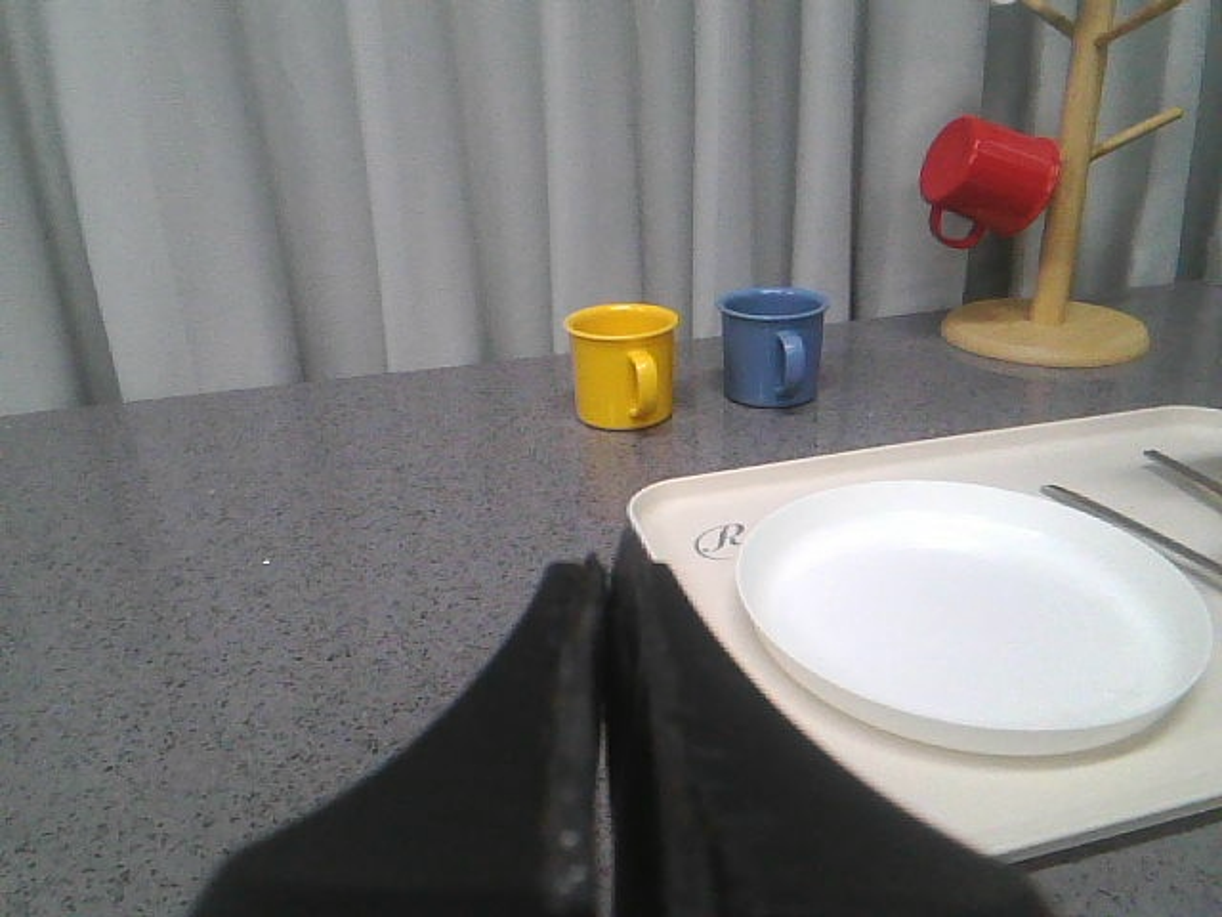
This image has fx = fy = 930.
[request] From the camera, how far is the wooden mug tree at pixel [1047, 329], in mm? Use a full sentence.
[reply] Seen from the camera, the wooden mug tree at pixel [1047, 329] lies at a depth of 758 mm.
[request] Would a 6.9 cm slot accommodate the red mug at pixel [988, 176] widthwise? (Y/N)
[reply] N
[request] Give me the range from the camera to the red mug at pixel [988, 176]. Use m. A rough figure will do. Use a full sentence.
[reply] The depth of the red mug at pixel [988, 176] is 0.68 m.
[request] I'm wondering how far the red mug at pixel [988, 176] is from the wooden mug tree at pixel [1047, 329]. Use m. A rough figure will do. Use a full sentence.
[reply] Between the wooden mug tree at pixel [1047, 329] and the red mug at pixel [988, 176], the distance is 0.15 m.
